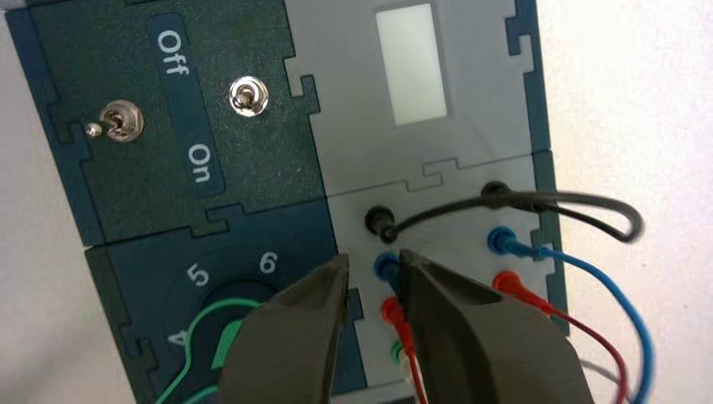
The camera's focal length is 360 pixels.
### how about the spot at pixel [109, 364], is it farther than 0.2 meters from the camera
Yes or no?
Yes

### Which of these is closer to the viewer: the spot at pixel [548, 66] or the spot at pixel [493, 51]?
The spot at pixel [493, 51]

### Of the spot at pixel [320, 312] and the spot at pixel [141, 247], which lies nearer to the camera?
The spot at pixel [320, 312]

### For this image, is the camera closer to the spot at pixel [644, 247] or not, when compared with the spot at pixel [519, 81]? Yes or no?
No

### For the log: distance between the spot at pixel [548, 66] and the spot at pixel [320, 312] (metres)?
Roughly 0.249 meters

